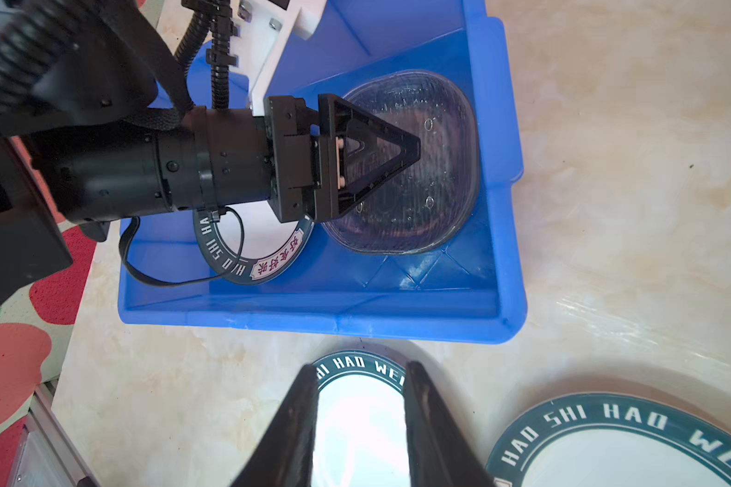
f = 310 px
Where, left or right, would the lettered plate at pixel x=593, y=441 be in a top-bottom flipped copy of the picture?
=> Right
If the lettered plate at pixel x=593, y=441 were pushed a little toward the right edge of the frame, would it get farther from the centre?
=> Yes
